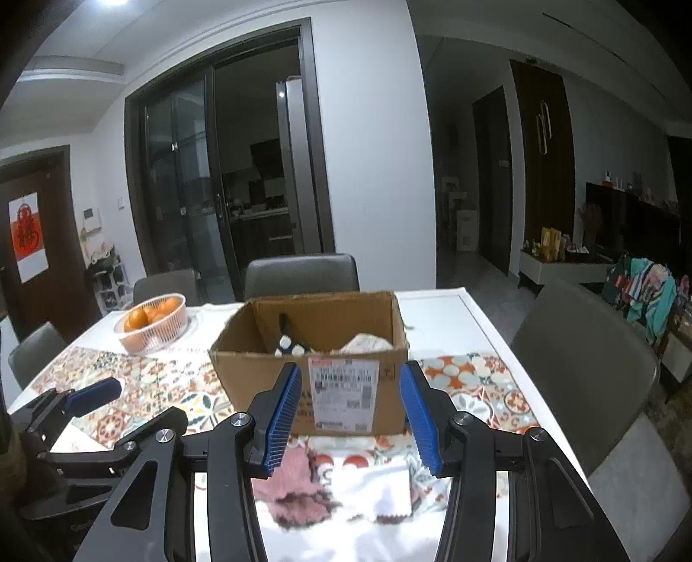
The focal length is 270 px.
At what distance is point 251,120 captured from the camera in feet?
9.45

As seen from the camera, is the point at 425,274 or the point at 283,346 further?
the point at 425,274

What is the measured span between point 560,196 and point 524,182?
1.427 feet

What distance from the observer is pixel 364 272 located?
1.56 metres

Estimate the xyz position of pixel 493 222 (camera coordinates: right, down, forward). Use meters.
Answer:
(1.725, -0.905, 2.780)

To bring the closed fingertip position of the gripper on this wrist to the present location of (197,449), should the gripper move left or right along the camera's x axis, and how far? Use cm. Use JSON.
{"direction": "left", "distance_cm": 4.8}

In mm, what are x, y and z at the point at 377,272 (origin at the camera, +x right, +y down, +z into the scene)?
(161, -151, 1559)

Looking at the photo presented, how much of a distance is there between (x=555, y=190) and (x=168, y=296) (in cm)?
291.4

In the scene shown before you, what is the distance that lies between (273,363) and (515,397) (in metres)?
0.35

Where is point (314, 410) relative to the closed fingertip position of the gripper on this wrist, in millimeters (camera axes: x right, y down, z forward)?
(-44, 99, 171)

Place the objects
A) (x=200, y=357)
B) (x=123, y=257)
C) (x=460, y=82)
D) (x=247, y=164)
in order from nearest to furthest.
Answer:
(x=200, y=357)
(x=123, y=257)
(x=460, y=82)
(x=247, y=164)

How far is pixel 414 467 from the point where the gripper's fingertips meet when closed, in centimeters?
23.4

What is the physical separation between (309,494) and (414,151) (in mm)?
1477

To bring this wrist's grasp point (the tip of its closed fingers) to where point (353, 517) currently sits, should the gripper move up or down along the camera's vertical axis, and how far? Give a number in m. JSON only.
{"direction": "down", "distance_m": 0.202}

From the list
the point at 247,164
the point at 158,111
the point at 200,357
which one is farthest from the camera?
the point at 247,164

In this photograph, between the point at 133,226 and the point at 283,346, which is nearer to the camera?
the point at 283,346

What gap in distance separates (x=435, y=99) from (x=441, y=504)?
13.310 feet

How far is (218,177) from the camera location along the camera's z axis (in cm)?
143.9

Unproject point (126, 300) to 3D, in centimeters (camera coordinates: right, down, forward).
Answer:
(-178.5, 1.9, 157.9)

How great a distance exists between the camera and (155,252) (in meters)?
1.71

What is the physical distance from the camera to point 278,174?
3312 mm

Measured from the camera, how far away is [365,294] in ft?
1.26

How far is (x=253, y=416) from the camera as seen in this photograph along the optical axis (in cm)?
7.8

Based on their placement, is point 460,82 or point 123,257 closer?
point 123,257

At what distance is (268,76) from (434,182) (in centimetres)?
234.0

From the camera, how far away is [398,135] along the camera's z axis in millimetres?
1212

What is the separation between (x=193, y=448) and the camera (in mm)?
63
